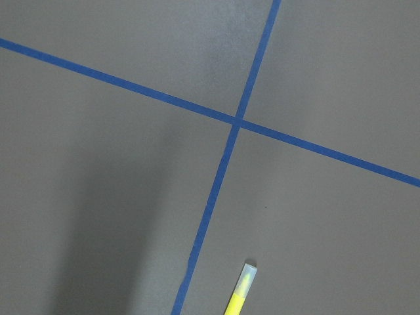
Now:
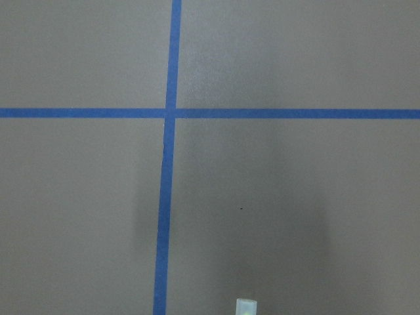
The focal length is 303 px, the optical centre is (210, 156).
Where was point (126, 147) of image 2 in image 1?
[199, 138]
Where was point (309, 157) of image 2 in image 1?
[323, 185]
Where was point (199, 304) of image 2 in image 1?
[220, 259]
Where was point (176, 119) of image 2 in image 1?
[240, 128]
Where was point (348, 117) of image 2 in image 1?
[360, 166]
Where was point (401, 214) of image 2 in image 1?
[368, 243]
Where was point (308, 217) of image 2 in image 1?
[308, 226]
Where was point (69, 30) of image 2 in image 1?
[177, 24]
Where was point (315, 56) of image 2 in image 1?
[355, 111]
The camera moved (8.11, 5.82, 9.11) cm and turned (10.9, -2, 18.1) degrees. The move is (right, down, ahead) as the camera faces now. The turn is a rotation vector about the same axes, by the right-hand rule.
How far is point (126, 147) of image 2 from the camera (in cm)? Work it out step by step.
Match in image 1: (199, 138)
Lens distortion: small
Without the rotation = (199, 138) rotated by (-10.9, 2, -18.1) degrees = (213, 198)
Disparity in x = 213 − 126 = 87 px
Pixels from centre = 213 − 210 = 3 px
Depth = (focal length × move right − pixels from centre × move ahead) ÷ disparity = (303 × 8.11 − 3 × 9.11) ÷ 87 = (2457.33 − 27.33) ÷ 87 = 2430 ÷ 87 = 27.9 cm
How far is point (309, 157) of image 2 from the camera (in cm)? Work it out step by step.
Match in image 1: (323, 185)
Lens distortion: small
Without the rotation = (323, 185) rotated by (-10.9, 2, -18.1) degrees = (351, 204)
Disparity in y = 204 − 157 = 47 px
Pixels from centre = 204 − 156 = 48 px
Depth = (focal length × move down − pixels from centre × move ahead) ÷ disparity = (303 × 5.82 − 48 × 9.11) ÷ 47 = (1763.46 − 437.28) ÷ 47 = 1326.18 ÷ 47 = 28.2 cm
